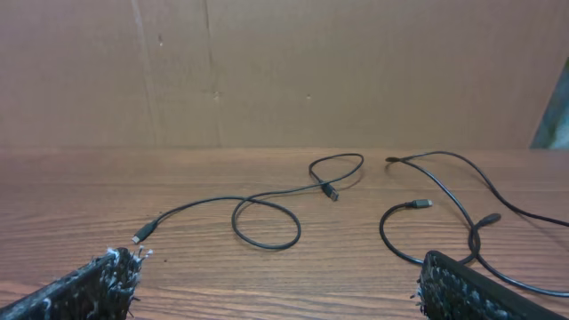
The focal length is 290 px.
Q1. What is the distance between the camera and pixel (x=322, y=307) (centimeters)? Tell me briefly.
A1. Relative to the camera, pixel (x=322, y=307) sits at a depth of 28.3 cm.

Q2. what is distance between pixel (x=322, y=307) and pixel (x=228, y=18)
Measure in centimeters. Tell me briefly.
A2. The distance of pixel (x=322, y=307) from pixel (x=228, y=18) is about 50.4 cm.

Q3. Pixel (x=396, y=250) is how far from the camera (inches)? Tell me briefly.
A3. The distance from the camera to pixel (x=396, y=250) is 13.6 in.

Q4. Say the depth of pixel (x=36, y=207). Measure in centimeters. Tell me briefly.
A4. The depth of pixel (x=36, y=207) is 45.1 cm.

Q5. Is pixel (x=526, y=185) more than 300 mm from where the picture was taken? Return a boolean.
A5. true

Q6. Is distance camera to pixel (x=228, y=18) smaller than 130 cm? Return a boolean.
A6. true

